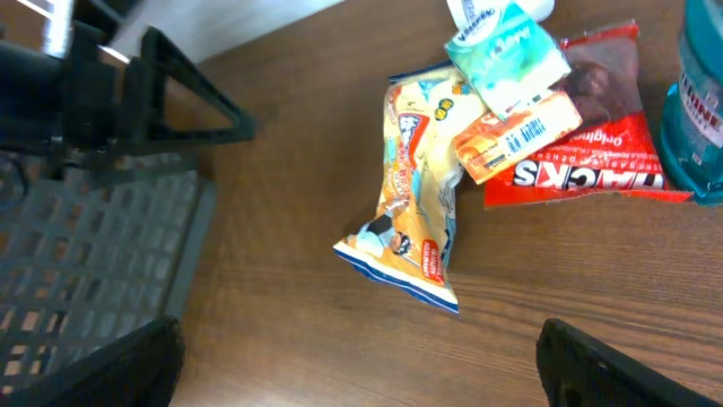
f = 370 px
How should the TCP move vertically in its camera image, up or down, to point straight at the teal tissue pack located at (x=505, y=54)?
=> Up.
